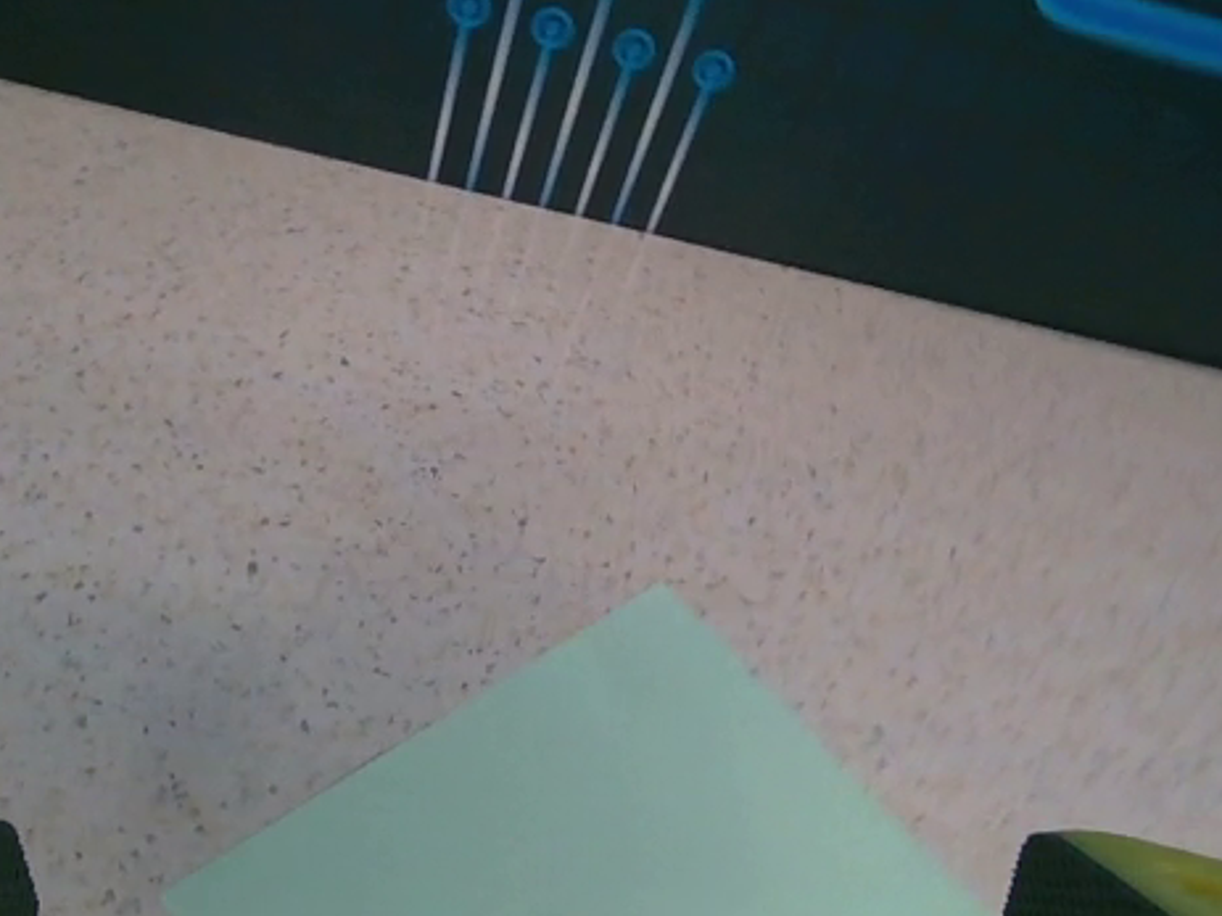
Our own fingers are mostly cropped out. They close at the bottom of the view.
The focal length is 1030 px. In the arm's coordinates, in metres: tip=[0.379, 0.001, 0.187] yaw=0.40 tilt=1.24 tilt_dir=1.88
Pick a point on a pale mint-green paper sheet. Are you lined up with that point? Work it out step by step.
Pale mint-green paper sheet: at (605, 906)
Spot straight below the gripper: below the picture
Offset right in the picture ≈ 0.070 m
Offset up in the picture ≈ 0.073 m
Picture right, in the arm's axes = (cos(yaw), sin(yaw)) = (cos(0.40), sin(0.40)) = (0.921, 0.389)
Picture up, in the arm's axes = (-sin(yaw), cos(yaw)) = (-0.389, 0.921)
Move = offset right × picture right + offset up × picture up = 0.070 × (0.921, 0.389) + 0.073 × (-0.389, 0.921) = (0.036, 0.094) m
Goal = tip + move = (0.379, 0.001) + (0.036, 0.094) = (0.415, 0.095) m
Length of the move = √(0.036² + 0.094²) = 0.101 m
Lined up (within 0.02 m)? 0.101 ≥ 0.02, so no
